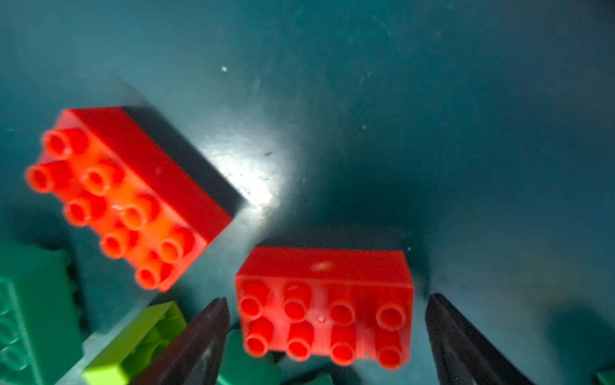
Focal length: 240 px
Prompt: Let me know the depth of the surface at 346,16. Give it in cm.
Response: About 7.4 centimetres.

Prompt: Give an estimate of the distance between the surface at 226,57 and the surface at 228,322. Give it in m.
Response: approx 0.097 metres

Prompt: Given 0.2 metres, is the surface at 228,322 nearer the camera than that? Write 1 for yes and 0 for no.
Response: 1

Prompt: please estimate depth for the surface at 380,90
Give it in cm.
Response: Roughly 7.9 centimetres from the viewpoint.

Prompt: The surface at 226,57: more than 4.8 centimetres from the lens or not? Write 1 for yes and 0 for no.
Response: 1

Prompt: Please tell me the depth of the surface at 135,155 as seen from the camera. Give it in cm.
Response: Looks like 8.7 centimetres.

